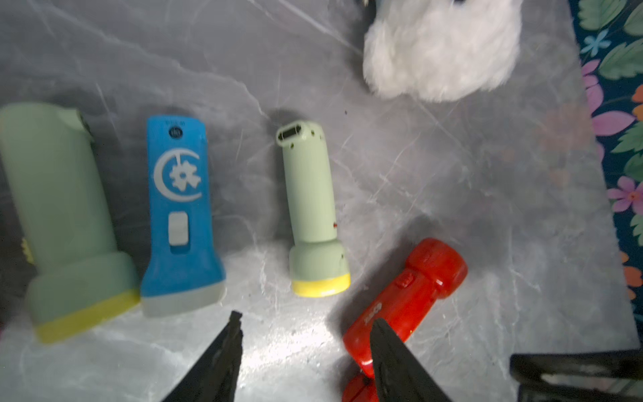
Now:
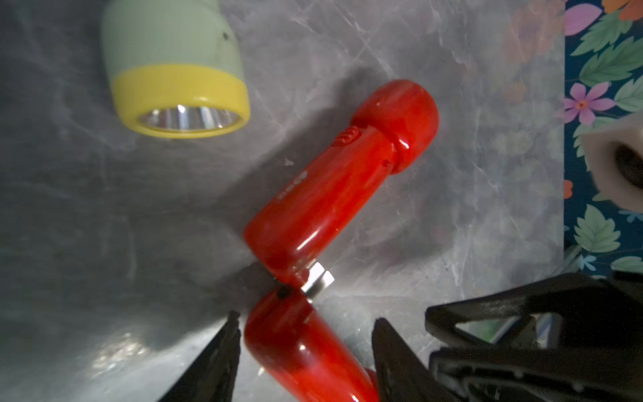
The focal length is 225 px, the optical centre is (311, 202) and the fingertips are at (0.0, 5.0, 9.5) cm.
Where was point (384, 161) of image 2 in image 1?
[430, 298]
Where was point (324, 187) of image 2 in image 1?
[392, 317]
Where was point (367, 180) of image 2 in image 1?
[420, 311]
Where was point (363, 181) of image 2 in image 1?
[417, 311]
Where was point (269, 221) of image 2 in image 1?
[359, 337]
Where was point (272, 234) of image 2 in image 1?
[362, 345]
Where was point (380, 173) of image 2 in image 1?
[429, 304]
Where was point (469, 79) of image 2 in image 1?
[497, 205]
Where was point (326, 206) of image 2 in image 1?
[395, 328]
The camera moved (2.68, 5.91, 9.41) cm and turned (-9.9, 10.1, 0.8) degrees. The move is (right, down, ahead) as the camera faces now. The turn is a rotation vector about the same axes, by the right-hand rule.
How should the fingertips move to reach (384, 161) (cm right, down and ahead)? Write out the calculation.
In image 1: (430, 298)
Lens distortion: small, but non-square pixels can throw off triangulation
Estimated depth ≈ 11.8 cm
Right of the camera ≈ 3.8 cm
Down from the camera ≈ -2.0 cm
Offset = (right, down, depth) - fingertips = (3.8, -2.0, 11.8) - (0.0, 5.0, 9.5) = (3.8, -7.0, 2.3) cm
Between the fingers? no
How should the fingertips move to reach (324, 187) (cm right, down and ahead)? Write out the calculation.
In image 1: (392, 317)
Lens distortion: small, but non-square pixels can throw off triangulation
Estimated depth ≈ 10.8 cm
Right of the camera = (x - centre x) × depth / focal length = (324 - 311) × 10.8 / 225 = 0.6 cm
Down from the camera = (y - centre y) × depth / focal length = (187 - 202) × 10.8 / 225 = -0.7 cm
Offset = (right, down, depth) - fingertips = (0.6, -0.7, 10.8) - (0.0, 5.0, 9.5) = (0.6, -5.7, 1.3) cm
Between the fingers? no
